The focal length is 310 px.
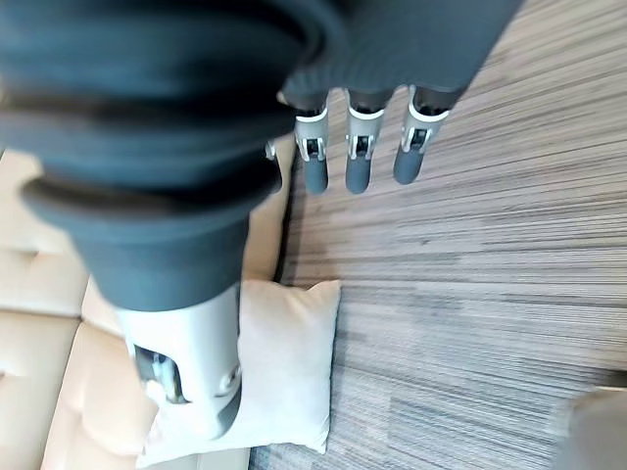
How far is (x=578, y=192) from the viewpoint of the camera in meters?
0.528

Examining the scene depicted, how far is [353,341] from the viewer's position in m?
0.743

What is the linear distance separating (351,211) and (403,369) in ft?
1.308

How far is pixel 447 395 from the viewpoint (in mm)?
596

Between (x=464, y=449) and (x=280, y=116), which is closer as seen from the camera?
(x=280, y=116)

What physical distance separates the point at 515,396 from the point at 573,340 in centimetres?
13.0

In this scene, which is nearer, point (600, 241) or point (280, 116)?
point (280, 116)

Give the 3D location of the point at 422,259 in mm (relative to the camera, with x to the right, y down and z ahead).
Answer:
(269, 23, 675)

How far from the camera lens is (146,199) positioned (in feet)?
0.158

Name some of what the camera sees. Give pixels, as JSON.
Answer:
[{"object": "white cushion", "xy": [284, 373]}]

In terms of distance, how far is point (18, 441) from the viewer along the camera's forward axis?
888mm

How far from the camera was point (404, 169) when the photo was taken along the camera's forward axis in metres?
0.170

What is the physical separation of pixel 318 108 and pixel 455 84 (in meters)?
0.042

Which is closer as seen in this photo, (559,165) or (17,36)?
(17,36)

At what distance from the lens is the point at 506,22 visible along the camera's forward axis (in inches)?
2.57

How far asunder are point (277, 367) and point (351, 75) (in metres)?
0.696

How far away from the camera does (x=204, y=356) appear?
7.7 cm

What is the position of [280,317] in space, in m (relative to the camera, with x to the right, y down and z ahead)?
(-0.044, 0.161, 0.726)
